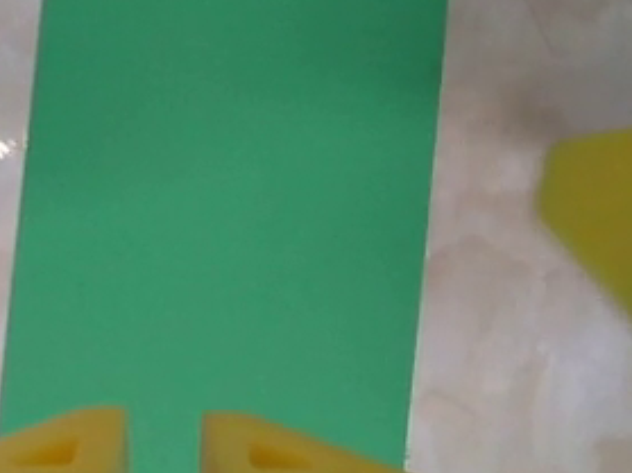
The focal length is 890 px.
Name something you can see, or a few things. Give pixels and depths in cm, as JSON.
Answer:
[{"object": "paper", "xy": [232, 166], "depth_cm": 18.2}]

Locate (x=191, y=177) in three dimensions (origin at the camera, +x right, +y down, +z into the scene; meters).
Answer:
(-0.025, -0.012, 0.177)

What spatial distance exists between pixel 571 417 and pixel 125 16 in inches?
6.24

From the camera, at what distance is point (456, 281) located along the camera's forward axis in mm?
222

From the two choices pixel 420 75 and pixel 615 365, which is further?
pixel 615 365

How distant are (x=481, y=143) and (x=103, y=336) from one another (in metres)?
0.105

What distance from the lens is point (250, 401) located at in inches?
7.51

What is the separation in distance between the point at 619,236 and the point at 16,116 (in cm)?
10.0

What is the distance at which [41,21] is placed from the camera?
155 millimetres

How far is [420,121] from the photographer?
8.29 inches

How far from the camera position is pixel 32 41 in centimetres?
15.4

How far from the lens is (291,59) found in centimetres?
18.8

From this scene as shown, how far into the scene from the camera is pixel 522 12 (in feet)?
0.744

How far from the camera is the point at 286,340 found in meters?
0.195

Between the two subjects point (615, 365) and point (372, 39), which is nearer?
point (372, 39)

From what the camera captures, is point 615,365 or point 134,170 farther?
point 615,365

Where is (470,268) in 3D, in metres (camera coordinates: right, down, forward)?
(0.036, 0.007, 0.224)
